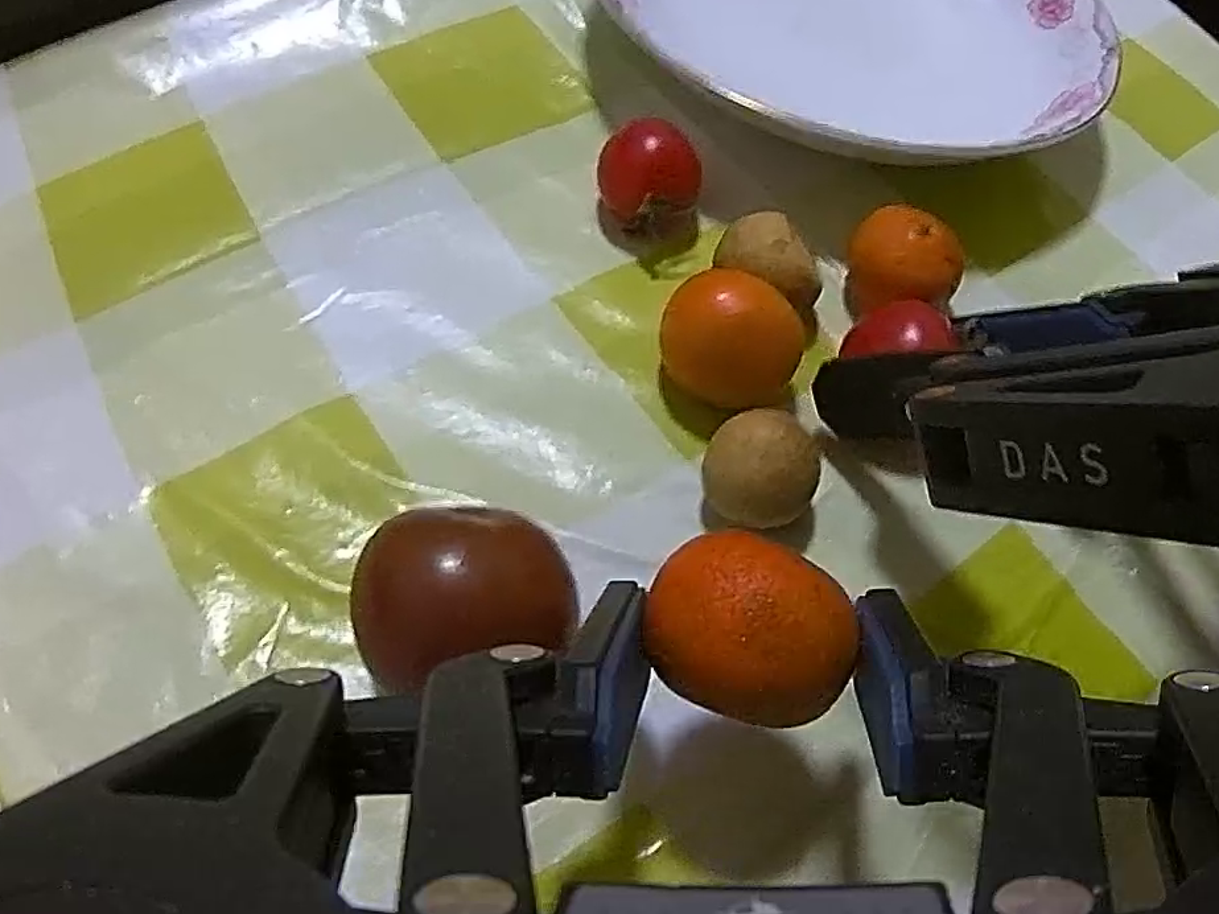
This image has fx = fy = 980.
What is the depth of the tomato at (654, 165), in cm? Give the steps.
Real size ≈ 2.8 cm
Opposite edges: (597, 187), (695, 151)
Size in the image = √((695 - 597)² + (187 - 151)²) = 104 px
Depth = focal length × real size / size in the image = 980 × 2.8 / 104 = 26.4 cm
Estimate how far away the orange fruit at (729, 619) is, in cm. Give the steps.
Real size ≈ 3.1 cm
Opposite edges: (652, 581), (847, 678)
Size in the image = √((847 - 652)² + (678 - 581)²) = 218 px
Depth = focal length × real size / size in the image = 980 × 3.1 / 218 = 13.9 cm
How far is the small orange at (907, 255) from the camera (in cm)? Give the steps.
Real size ≈ 3.1 cm
Opposite edges: (848, 262), (963, 250)
Size in the image = √((963 - 848)² + (262 - 250)²) = 116 px
Depth = focal length × real size / size in the image = 980 × 3.1 / 116 = 26.2 cm
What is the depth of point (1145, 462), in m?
0.127
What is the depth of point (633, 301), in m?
0.251
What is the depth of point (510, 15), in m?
0.304
